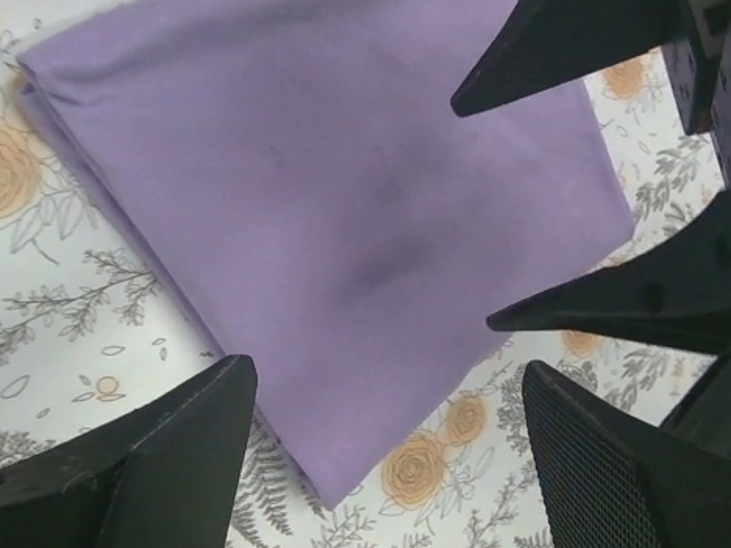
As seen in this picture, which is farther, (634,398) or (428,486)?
(634,398)

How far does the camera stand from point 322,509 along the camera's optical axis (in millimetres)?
294

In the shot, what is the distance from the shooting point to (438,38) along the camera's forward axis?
30.5 centimetres

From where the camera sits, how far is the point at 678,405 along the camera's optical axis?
437mm

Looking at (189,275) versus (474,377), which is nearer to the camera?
(189,275)

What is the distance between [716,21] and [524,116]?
159 mm

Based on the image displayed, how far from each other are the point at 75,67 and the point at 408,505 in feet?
0.824

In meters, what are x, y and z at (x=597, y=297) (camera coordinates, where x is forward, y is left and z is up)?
(0.172, -0.066, -0.007)

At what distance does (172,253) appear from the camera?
24.4 cm

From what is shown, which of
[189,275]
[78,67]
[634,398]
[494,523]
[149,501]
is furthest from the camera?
[634,398]

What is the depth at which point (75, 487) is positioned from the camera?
7.1 centimetres

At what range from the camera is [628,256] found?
0.404m

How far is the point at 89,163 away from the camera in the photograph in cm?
23.1

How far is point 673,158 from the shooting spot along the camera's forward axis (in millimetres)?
427

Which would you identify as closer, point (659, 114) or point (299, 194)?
point (299, 194)

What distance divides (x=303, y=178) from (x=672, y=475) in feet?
0.696

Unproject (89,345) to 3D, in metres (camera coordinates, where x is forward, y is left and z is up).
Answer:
(0.244, 0.109, -0.028)

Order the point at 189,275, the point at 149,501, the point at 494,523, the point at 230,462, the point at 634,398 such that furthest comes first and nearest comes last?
the point at 634,398, the point at 494,523, the point at 189,275, the point at 230,462, the point at 149,501

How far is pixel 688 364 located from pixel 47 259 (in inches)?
16.50

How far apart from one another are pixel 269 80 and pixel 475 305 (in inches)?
5.60

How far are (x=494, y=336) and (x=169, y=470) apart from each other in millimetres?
237

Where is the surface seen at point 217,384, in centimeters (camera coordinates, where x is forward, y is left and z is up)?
(12.3, 2.9, -2.2)

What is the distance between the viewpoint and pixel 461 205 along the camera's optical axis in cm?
30.5
